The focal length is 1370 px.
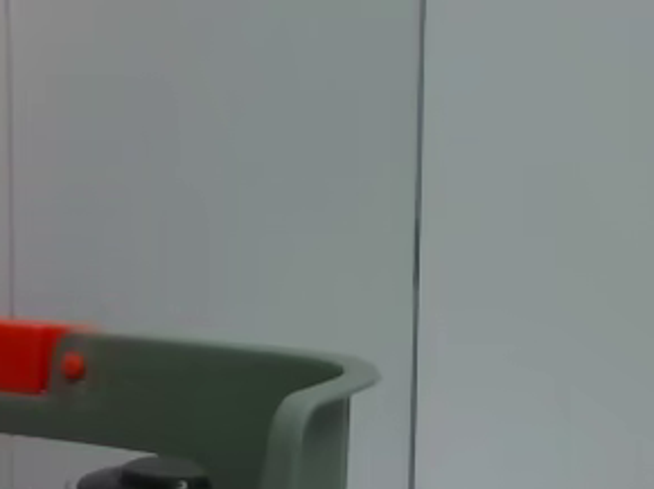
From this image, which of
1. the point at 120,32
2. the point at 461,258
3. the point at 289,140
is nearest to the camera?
the point at 120,32

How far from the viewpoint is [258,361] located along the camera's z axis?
418 mm

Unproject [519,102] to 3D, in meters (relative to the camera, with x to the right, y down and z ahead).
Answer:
(0.124, -0.092, 0.882)

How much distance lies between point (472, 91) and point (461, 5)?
56 millimetres

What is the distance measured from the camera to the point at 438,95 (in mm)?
906

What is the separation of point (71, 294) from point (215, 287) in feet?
0.359

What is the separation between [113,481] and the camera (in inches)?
22.06

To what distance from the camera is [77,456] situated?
2.155 feet

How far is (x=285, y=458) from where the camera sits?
32.4 cm

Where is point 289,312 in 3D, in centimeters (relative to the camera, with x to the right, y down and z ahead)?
(-2.1, 3.9, 79.2)

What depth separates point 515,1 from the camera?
2.875 ft

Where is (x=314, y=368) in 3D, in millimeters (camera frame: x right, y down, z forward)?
(-4, 37, 404)

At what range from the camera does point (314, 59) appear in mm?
795

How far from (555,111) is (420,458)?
0.838 ft

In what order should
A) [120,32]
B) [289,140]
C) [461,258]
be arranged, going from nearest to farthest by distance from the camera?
[120,32] < [289,140] < [461,258]

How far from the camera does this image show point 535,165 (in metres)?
0.881

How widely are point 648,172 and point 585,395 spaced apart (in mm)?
151

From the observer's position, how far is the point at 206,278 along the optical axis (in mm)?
720

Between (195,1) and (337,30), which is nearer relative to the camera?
(195,1)

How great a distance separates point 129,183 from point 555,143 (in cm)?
32.1

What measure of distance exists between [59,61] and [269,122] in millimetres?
166

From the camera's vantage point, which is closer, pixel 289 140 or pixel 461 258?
pixel 289 140
